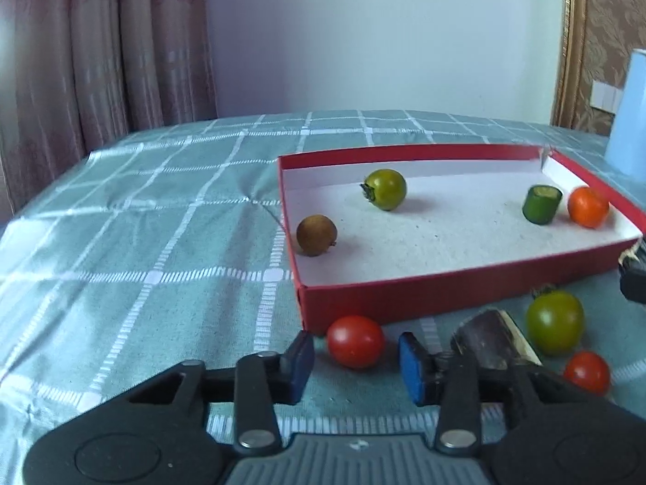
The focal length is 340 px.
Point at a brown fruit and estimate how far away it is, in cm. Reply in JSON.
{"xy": [316, 235], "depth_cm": 22.0}
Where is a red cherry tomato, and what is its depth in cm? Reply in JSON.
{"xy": [355, 341], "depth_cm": 15.0}
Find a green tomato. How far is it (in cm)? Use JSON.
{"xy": [555, 321], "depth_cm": 15.3}
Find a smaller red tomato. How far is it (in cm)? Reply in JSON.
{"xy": [587, 372], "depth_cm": 12.9}
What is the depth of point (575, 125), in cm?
88.0
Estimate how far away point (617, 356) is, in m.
0.16
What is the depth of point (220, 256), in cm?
22.8
